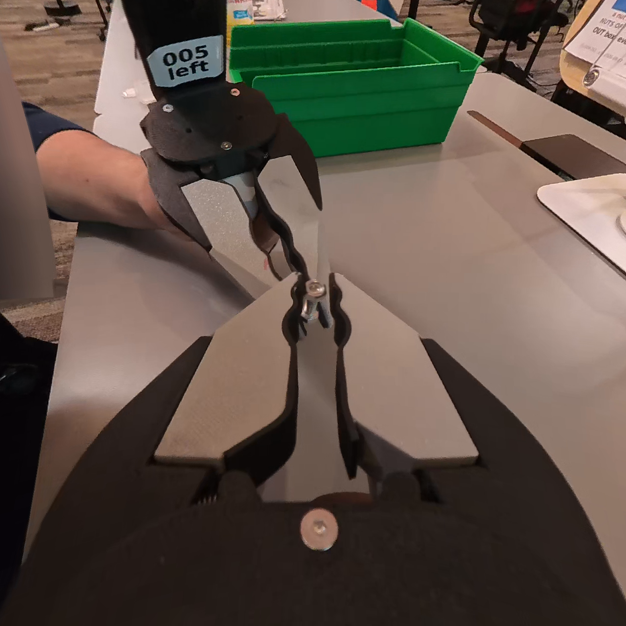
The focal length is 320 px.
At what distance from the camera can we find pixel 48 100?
229.9 centimetres

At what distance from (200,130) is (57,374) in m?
0.204

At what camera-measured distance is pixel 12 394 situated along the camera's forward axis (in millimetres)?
277

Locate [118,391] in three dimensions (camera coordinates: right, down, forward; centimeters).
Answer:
(-14.0, 5.6, 23.6)

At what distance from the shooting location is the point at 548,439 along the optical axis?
218 millimetres

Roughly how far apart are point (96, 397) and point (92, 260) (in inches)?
5.91

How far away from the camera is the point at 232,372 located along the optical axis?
0.274 ft

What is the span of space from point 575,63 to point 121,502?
47.2 centimetres

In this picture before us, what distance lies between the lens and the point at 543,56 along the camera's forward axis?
10.063 ft

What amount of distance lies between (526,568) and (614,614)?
0.043 ft

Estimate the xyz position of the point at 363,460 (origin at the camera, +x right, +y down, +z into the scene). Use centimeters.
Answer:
(1.1, 3.3, 7.3)

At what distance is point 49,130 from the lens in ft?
1.031

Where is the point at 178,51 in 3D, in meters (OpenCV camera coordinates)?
(-0.068, -0.132, 0.161)

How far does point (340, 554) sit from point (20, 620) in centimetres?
4.4

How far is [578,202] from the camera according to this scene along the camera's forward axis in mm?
376

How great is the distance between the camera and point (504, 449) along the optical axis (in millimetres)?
66

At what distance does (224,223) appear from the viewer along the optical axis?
0.548ft

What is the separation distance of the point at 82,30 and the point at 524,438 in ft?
16.446
